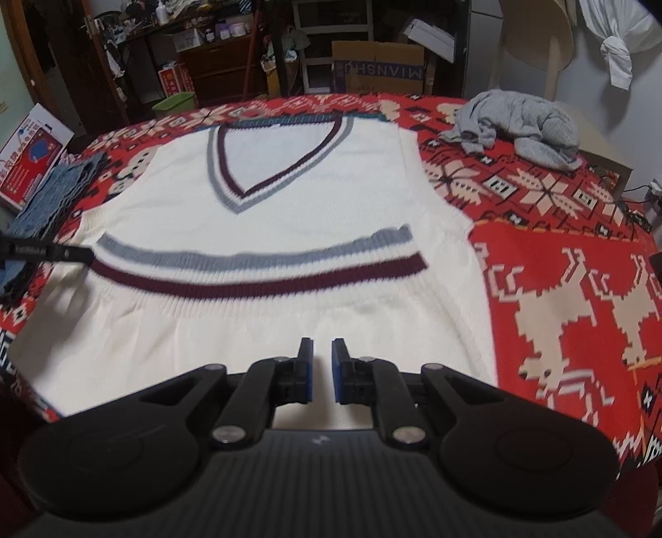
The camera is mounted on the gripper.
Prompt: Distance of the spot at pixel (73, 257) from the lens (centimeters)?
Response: 20.1 centimeters

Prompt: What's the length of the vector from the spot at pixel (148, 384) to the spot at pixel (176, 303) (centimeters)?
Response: 6.7 centimeters

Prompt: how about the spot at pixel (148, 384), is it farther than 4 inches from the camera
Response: yes

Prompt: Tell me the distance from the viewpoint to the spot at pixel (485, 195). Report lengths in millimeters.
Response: 266 millimeters

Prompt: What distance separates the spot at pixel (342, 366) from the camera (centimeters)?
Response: 10.2 centimeters

